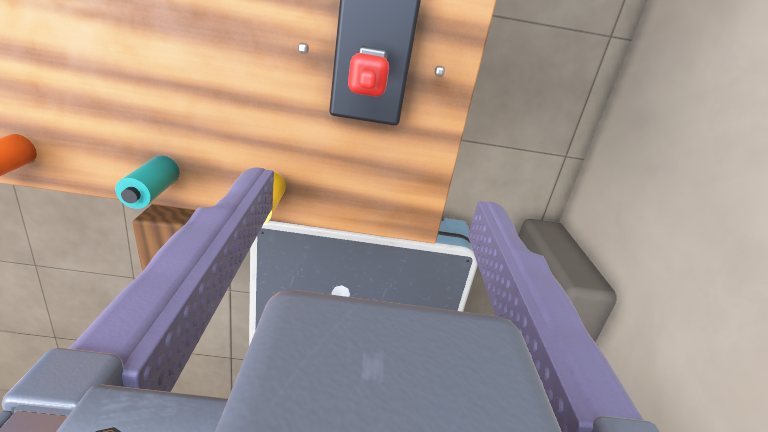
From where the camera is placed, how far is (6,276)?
4.310 feet

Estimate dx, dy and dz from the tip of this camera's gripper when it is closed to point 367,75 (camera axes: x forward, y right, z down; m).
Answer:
(0.072, -0.006, -0.076)

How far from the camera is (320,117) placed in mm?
369

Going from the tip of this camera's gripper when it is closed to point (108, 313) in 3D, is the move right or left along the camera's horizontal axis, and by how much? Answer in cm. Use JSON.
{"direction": "left", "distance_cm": 5.2}

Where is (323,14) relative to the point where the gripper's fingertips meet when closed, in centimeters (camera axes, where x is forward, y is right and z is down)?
(16.3, -4.4, -15.6)

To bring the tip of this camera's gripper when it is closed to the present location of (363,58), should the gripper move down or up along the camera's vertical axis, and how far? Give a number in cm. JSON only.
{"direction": "up", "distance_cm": 8.9}

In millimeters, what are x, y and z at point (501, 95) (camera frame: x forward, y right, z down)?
(1047, 296, -303)

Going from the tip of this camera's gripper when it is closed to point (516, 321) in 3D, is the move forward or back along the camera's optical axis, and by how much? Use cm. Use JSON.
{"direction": "back", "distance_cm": 5.6}

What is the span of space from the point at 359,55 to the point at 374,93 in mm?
24

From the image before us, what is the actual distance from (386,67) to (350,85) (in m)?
0.03

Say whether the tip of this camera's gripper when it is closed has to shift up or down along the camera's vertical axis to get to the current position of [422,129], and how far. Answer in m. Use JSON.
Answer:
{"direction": "up", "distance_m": 0.073}

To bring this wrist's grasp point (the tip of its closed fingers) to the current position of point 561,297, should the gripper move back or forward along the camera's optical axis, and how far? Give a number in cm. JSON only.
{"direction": "back", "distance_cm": 5.5}

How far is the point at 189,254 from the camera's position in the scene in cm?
10.4

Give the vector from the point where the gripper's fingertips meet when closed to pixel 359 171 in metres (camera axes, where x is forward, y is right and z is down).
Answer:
(0.224, -0.019, -0.037)

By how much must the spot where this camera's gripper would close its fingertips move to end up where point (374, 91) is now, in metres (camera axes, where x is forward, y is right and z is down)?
(0.088, -0.002, -0.072)

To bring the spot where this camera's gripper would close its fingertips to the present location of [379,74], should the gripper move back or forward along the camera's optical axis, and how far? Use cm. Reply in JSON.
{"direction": "forward", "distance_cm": 8.3}

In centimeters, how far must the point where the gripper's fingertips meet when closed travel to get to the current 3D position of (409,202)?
24.0

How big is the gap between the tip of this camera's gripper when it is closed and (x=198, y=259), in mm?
79

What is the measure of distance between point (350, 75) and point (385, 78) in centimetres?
2.1

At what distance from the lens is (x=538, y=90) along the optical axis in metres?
1.04
